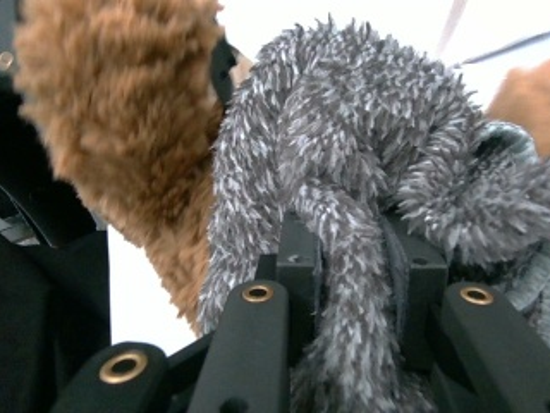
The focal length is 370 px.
(1) Checking: how far is the grey knit garment at (x=356, y=172) from my camera right now?
Solution: I'd say 89 millimetres.
(2) Point (x=279, y=317) — depth?
Solution: About 63 millimetres.
(3) Please report the distance between the lens and point (x=36, y=379).
Solution: Depth: 269 millimetres.
(4) How distant is point (x=420, y=95) from the grey knit garment at (x=356, y=172)?
Solution: Roughly 27 millimetres in a straight line.
(5) Depth of point (x=341, y=69) from the viewer?
Solution: 101 millimetres or so.
(6) what is distance of point (x=258, y=172) to the camera
Solution: Its depth is about 101 millimetres.
(7) At what distance from the camera does point (x=446, y=236) appear?
Solution: It's roughly 79 millimetres from the lens.
(8) how far is it point (x=258, y=172) to point (x=516, y=40)
Solution: roughly 350 millimetres
